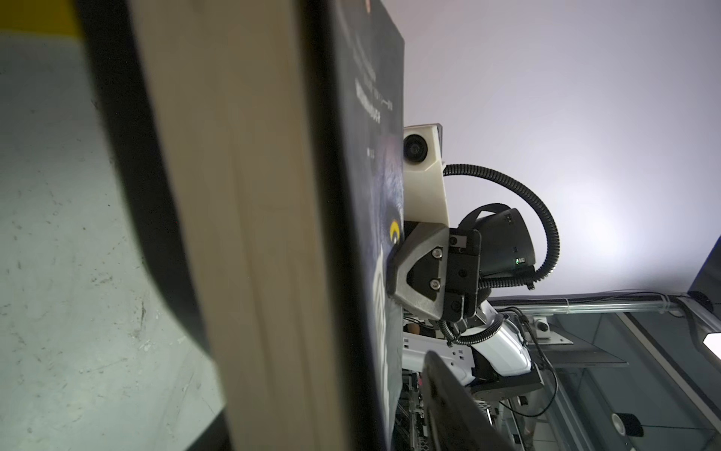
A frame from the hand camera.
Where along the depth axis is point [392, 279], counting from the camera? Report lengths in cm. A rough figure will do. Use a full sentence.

Point [392, 279] appears at a camera distance of 15cm.

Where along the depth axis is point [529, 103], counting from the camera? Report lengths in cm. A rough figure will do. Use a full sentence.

Point [529, 103] appears at a camera distance of 52cm.

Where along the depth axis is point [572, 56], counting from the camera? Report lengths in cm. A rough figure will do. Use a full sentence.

Point [572, 56] appears at a camera distance of 47cm.

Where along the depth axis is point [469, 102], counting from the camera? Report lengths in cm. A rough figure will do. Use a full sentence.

Point [469, 102] appears at a camera distance of 54cm.

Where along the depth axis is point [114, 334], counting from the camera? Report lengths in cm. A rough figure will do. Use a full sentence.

Point [114, 334] appears at a camera distance of 21cm.

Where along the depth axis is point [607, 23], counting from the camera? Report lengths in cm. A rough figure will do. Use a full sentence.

Point [607, 23] appears at a camera distance of 44cm.

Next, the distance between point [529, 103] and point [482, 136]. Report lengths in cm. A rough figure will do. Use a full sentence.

From point [529, 103] to point [482, 136] it is 10cm.

